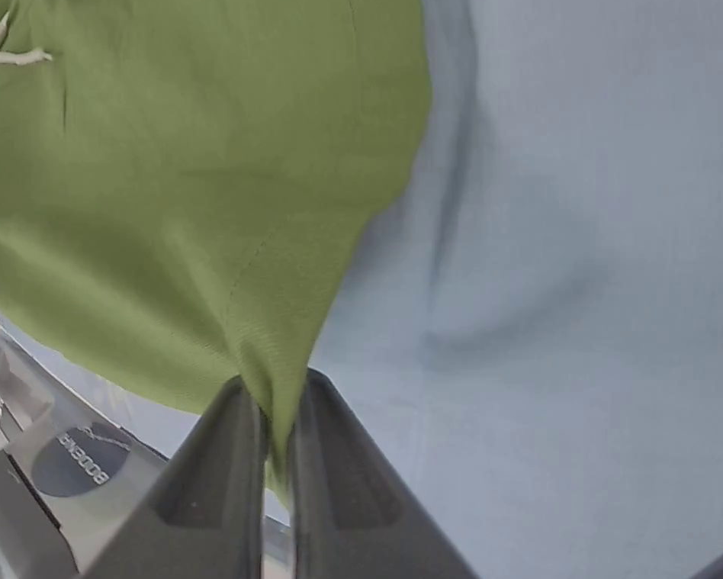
The depth at the spot at 145,73 is 13.5 cm.
Of the spot at 435,39 and the spot at 426,485, the one in front from the camera's view is the spot at 435,39.
Along the camera's viewing axis, the spot at 375,289 is 12.6 cm out.
The distance separating the spot at 375,289 and the spot at 338,25 is roughly 8.3 cm.
